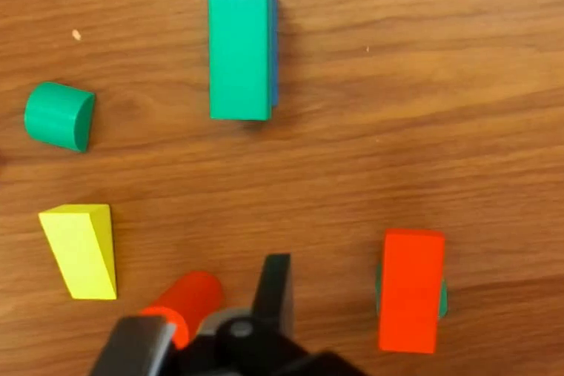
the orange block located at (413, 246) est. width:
2.8 centimeters
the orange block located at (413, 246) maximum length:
6.2 centimeters
